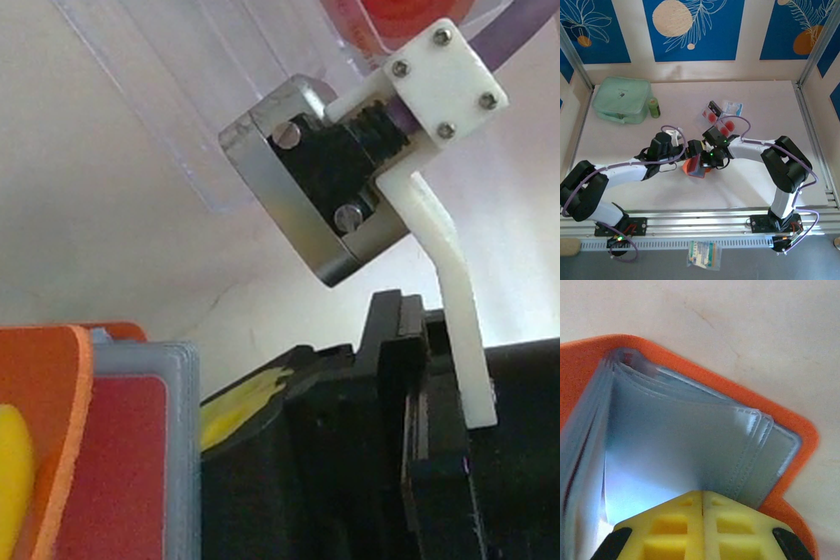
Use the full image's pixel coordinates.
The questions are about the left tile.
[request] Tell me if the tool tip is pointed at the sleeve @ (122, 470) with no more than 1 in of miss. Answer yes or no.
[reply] no
